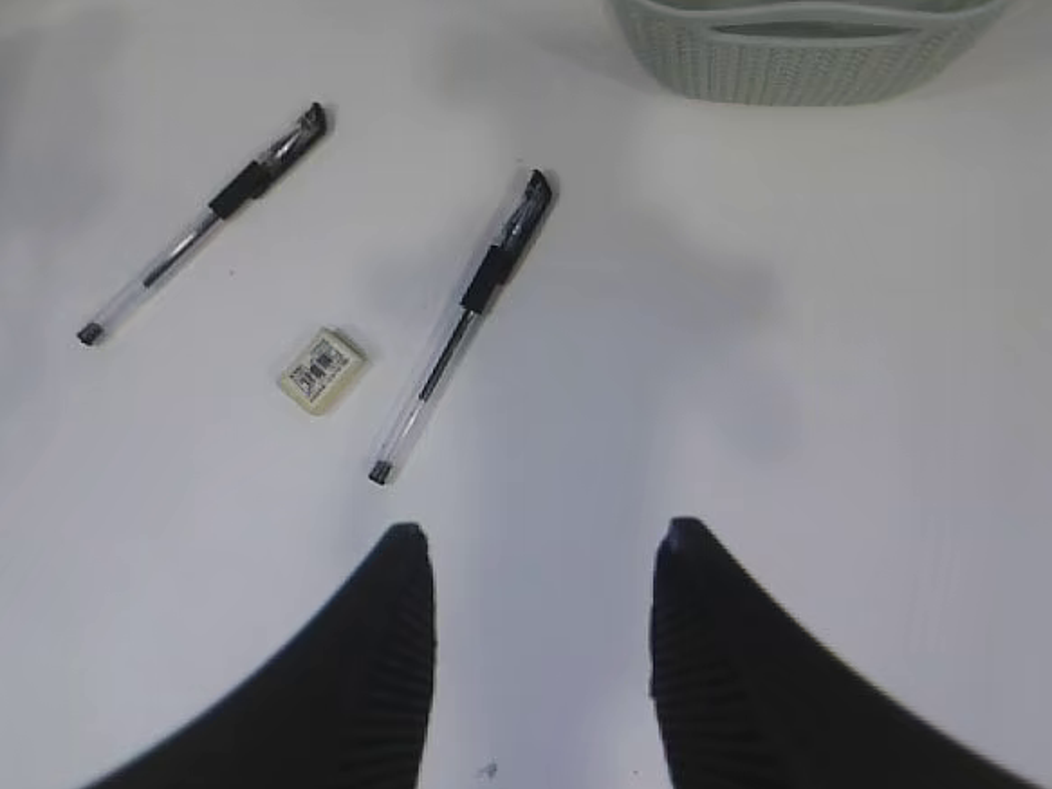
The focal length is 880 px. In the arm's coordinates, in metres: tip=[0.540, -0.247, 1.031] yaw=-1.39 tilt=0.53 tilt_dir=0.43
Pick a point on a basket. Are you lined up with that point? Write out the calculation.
Basket: at (735, 33)
Going straight down, the gripper lands at: (610, 470)
Offset right in the picture ≈ 0.048 m
Offset up in the picture ≈ 0.152 m
Picture right, in the arm's axes = (cos(yaw), sin(yaw)) = (cos(-1.39), sin(-1.39)) = (0.180, -0.984)
Picture up, in the arm's axes = (-sin(yaw), cos(yaw)) = (0.984, 0.180)
Move = offset right × picture right + offset up × picture up = 0.048 × (0.180, -0.984) + 0.152 × (0.984, 0.180) = (0.158, -0.020) m
Goal = tip + move = (0.540, -0.247) + (0.158, -0.020) = (0.698, -0.267) m
Distance to move = √(0.158² + (-0.020)²) = 0.159 m
Lined up (within 0.02 m)? 0.159 ≥ 0.02, so no
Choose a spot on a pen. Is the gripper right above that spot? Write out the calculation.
Pen: at (258, 177)
Going straight down, the gripper lands at: (610, 470)
Offset right in the picture ≈ -0.157 m
Offset up in the picture ≈ 0.132 m
Picture right, in the arm's axes = (cos(yaw), sin(yaw)) = (cos(-1.39), sin(-1.39)) = (0.180, -0.984)
Picture up, in the arm's axes = (-sin(yaw), cos(yaw)) = (0.984, 0.180)
Move = offset right × picture right + offset up × picture up = -0.157 × (0.180, -0.984) + 0.132 × (0.984, 0.180) = (0.102, 0.178) m
Goal = tip + move = (0.540, -0.247) + (0.102, 0.178) = (0.642, -0.069) m
Distance to move = √(0.102² + 0.178²) = 0.205 m
Lined up (within 0.02 m)? 0.205 ≥ 0.02, so no
